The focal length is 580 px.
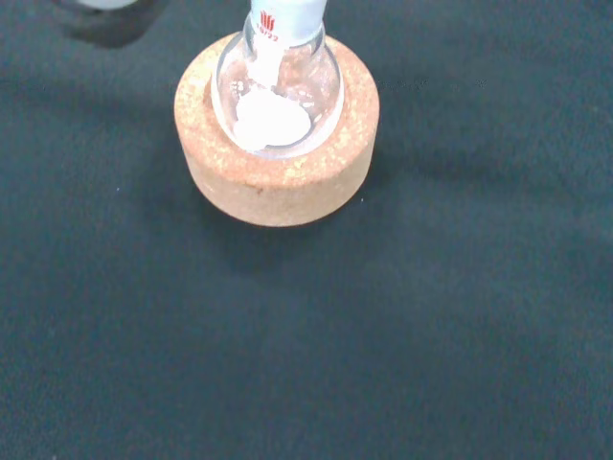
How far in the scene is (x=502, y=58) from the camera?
27.9 centimetres

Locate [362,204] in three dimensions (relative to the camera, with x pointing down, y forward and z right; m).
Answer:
(-0.011, 0.240, 0.022)

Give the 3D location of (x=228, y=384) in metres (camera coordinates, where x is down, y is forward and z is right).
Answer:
(0.054, 0.205, -0.028)

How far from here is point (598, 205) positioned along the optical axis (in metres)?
0.244

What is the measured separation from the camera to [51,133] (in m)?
0.250

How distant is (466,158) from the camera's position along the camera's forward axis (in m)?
0.252

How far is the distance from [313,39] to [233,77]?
3.3 cm

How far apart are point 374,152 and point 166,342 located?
4.57 inches

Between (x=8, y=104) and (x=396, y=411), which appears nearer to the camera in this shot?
(x=396, y=411)

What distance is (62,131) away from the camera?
0.251 meters

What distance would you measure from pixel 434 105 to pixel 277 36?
100 mm

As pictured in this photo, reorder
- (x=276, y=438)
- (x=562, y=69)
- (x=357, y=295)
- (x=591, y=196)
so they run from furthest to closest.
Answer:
(x=562, y=69) > (x=591, y=196) > (x=357, y=295) > (x=276, y=438)

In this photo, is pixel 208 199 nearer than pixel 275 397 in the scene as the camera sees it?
No

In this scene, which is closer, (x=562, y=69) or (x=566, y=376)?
(x=566, y=376)

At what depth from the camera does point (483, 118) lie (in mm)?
262

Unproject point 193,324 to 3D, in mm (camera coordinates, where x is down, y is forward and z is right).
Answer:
(34, 214, -42)

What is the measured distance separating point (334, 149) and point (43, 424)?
0.137m

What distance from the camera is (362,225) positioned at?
23.5 centimetres

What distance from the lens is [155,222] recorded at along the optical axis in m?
0.232

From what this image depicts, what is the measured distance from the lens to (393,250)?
231 mm

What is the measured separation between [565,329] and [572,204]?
0.055 m

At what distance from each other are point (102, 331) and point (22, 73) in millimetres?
130

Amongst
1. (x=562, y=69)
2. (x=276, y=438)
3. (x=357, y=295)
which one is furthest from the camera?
(x=562, y=69)
